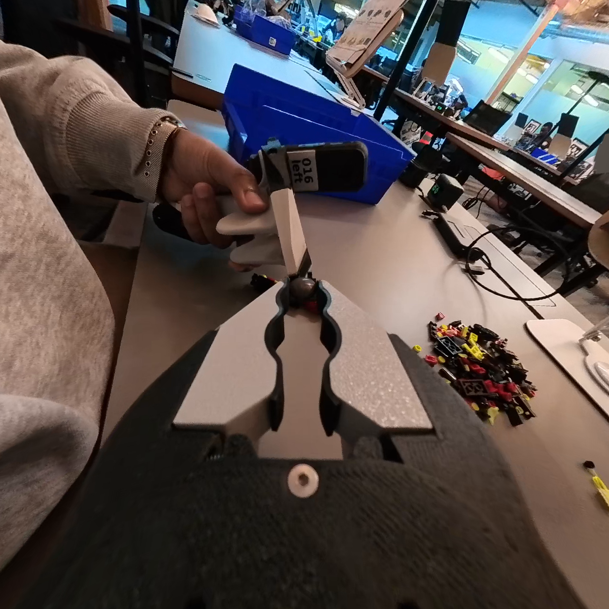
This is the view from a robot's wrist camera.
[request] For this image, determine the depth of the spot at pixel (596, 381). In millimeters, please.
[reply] 356 millimeters or so.
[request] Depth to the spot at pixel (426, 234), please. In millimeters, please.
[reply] The depth is 509 millimeters.
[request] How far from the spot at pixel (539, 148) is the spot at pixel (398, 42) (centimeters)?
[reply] About 339.5 centimeters, straight-line.
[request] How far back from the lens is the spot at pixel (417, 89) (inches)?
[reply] About 89.9 inches.
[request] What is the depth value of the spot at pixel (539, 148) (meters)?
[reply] Depth: 3.517 meters.
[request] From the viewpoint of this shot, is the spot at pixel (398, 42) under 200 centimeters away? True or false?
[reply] False.
